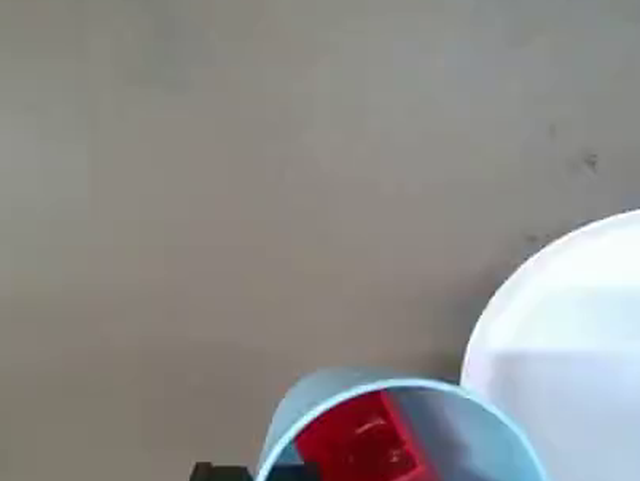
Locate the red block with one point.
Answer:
[362,454]

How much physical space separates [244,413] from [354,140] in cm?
17.7

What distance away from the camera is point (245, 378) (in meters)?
0.370

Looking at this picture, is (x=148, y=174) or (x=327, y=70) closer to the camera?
(x=327, y=70)

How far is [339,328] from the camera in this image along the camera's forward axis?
0.342 m

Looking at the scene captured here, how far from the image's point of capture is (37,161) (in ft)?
1.373

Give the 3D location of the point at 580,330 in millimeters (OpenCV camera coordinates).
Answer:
(120, 42, 285)

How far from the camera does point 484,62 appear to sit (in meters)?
0.298

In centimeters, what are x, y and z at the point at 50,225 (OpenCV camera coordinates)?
(-18.7, -1.0, 42.1)

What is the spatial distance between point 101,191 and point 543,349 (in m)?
0.283

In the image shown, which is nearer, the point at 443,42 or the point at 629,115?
the point at 629,115

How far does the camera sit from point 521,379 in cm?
29.7

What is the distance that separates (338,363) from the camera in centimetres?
34.5

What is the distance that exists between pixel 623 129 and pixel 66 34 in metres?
0.326

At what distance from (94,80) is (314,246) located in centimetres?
17.9

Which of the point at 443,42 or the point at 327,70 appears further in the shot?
the point at 327,70

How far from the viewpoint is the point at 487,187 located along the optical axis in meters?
0.303

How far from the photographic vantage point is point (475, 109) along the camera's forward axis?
30.2 centimetres
